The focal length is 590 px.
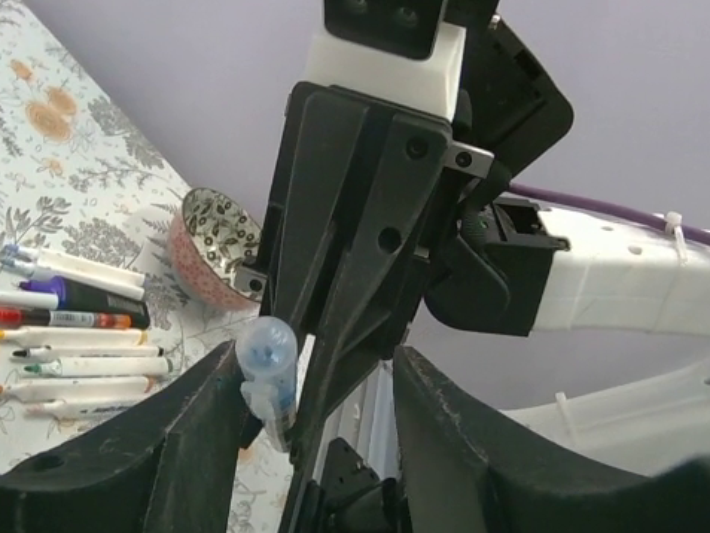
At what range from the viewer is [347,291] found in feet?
0.639

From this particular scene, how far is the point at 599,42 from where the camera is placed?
55.3 cm

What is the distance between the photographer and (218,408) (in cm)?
11.0

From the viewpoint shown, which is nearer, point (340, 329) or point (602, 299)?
point (340, 329)

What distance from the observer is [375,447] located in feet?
2.034

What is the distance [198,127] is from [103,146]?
13.2cm

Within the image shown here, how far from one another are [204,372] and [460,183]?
0.142 metres

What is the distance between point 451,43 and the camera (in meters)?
0.212

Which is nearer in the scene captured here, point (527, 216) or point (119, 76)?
point (527, 216)

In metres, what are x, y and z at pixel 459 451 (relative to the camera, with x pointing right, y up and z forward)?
(0.014, -0.025, 0.079)

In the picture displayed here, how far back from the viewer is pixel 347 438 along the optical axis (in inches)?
22.97

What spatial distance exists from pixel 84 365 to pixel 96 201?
6.66 inches

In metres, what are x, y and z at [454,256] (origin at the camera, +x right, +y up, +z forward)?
(0.049, 0.005, 0.291)

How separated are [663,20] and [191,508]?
1.962 ft

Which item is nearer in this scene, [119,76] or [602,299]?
[602,299]

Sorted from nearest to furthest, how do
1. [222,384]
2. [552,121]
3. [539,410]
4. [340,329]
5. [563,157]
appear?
[222,384] → [340,329] → [552,121] → [539,410] → [563,157]

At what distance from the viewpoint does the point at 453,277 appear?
29.8cm

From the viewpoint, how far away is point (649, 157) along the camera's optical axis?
58.8 centimetres

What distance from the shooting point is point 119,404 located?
14.18 inches

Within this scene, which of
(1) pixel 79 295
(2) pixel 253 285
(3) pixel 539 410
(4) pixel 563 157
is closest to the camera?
(2) pixel 253 285

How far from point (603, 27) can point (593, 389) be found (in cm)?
41.8

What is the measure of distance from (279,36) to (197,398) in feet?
1.805

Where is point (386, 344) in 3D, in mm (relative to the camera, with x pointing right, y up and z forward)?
(13, -32, 239)
